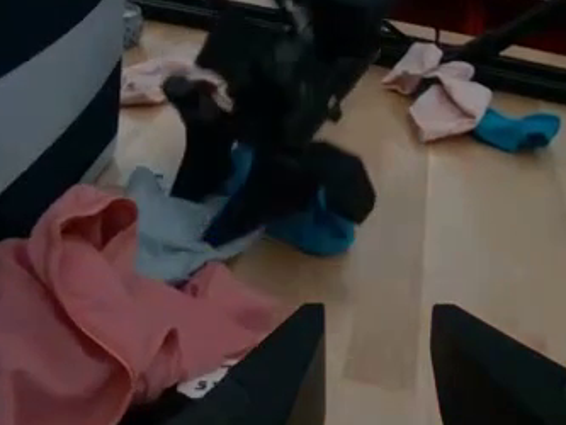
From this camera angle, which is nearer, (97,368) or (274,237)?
(97,368)

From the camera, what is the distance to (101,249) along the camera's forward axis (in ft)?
0.965

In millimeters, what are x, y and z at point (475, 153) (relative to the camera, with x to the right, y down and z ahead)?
(191, -58, 535)

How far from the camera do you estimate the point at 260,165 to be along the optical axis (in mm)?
369

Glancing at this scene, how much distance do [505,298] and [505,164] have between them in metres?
0.193

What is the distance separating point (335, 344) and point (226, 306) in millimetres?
71

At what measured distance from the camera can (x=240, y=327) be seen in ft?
1.109

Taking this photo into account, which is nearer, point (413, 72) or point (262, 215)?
point (262, 215)

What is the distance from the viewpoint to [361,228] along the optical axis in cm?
42.7

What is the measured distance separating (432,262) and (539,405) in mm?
348

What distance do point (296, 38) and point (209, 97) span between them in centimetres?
8.1

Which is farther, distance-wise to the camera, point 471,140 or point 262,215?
point 471,140

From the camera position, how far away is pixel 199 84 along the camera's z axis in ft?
1.300

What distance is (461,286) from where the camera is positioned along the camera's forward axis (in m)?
0.384

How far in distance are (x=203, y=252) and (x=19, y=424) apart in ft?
0.521

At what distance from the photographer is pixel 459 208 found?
46.1 centimetres

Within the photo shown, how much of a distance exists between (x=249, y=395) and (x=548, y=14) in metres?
0.682

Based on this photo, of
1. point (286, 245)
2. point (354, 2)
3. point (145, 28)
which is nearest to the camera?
point (354, 2)

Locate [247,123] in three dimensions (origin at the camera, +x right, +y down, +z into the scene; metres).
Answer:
(-0.024, -0.062, 0.393)

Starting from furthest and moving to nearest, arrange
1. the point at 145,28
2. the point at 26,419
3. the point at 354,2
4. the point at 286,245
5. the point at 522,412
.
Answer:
the point at 145,28 > the point at 286,245 > the point at 354,2 > the point at 26,419 > the point at 522,412

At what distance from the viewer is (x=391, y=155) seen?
516 millimetres

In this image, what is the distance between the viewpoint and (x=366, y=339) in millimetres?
340

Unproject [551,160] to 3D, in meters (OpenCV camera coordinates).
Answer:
(0.274, -0.053, 0.542)
